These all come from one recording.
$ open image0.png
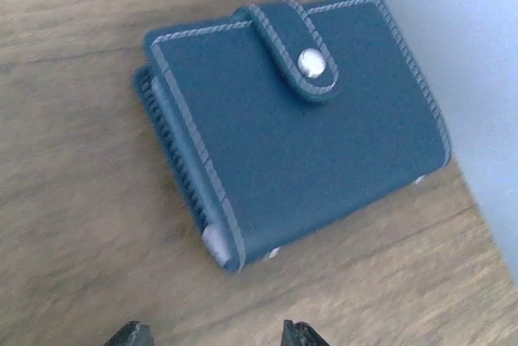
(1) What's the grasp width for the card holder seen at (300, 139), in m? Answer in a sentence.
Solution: The span of the card holder seen at (300, 139) from edge to edge is 0.080 m.
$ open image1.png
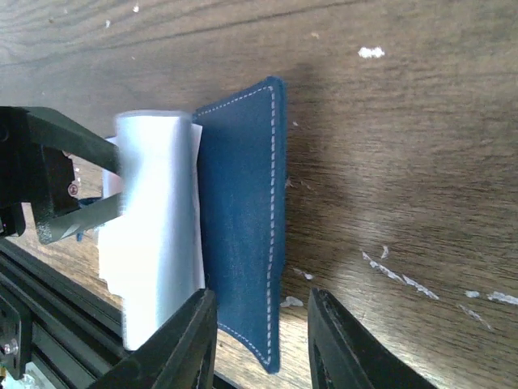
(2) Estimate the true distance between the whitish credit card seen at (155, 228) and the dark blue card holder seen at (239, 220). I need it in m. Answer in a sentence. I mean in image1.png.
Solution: The 3D distance between the whitish credit card seen at (155, 228) and the dark blue card holder seen at (239, 220) comes to 0.034 m.
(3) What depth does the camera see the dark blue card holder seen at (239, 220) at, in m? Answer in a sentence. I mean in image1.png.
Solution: The dark blue card holder seen at (239, 220) appears at a camera distance of 0.122 m.
